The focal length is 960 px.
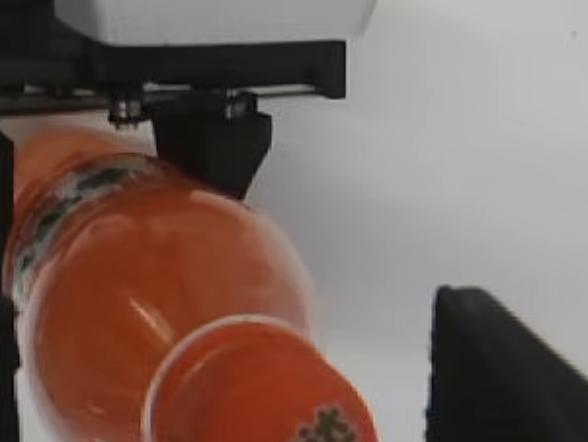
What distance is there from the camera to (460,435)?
110 mm

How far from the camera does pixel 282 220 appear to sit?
15.13 inches

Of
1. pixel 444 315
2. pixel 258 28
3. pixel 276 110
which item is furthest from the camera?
pixel 276 110

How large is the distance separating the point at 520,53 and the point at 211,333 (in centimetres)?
29.6

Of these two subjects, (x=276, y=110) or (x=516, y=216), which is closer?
(x=276, y=110)

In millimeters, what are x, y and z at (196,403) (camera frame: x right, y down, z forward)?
(-14, 25, 135)

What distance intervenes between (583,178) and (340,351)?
0.428ft

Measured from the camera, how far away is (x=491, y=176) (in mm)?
411

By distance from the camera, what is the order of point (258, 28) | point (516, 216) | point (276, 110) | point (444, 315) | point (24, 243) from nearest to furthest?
point (444, 315) < point (258, 28) < point (24, 243) < point (276, 110) < point (516, 216)

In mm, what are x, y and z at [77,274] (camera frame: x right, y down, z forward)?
(-40, 10, 176)

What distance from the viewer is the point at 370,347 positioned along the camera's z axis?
1.329 feet

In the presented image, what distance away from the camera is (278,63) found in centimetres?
28.6

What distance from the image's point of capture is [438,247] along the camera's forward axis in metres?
0.41

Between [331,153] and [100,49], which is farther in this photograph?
[331,153]

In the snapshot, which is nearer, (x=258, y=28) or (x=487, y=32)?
(x=258, y=28)

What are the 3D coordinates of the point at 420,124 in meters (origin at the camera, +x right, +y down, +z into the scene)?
(0.052, -0.040, 0.397)

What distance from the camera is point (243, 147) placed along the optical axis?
0.28 meters

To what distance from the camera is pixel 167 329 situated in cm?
16.1

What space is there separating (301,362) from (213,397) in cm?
1.4

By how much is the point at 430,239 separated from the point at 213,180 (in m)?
0.15

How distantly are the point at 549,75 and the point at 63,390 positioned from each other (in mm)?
299

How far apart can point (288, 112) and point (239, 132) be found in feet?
0.34

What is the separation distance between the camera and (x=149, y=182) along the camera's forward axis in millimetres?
207
